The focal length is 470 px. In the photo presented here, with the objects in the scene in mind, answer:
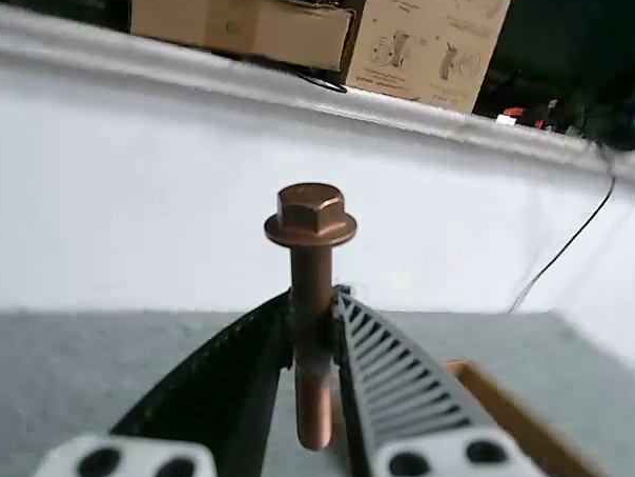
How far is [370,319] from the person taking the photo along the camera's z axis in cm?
10.8

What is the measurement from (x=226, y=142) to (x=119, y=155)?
98 mm

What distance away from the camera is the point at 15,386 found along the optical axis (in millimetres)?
360

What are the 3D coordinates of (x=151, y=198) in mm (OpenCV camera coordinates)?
(-158, -38, 450)

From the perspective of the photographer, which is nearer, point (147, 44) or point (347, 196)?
point (147, 44)

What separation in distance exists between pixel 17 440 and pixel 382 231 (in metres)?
0.413

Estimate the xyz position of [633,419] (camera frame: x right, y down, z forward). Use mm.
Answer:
(324, 186, 490)

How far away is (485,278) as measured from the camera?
68.6cm

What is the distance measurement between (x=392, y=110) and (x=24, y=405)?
1.388ft

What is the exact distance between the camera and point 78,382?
1.245 ft

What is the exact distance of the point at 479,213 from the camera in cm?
63.6

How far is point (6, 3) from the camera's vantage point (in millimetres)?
374

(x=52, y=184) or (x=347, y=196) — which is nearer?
(x=52, y=184)

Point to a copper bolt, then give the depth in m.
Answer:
(309,301), 0.115 m

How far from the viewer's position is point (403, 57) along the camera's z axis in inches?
19.23

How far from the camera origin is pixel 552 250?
0.721m

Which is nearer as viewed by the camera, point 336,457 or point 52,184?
point 336,457

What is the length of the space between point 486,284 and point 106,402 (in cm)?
52.4
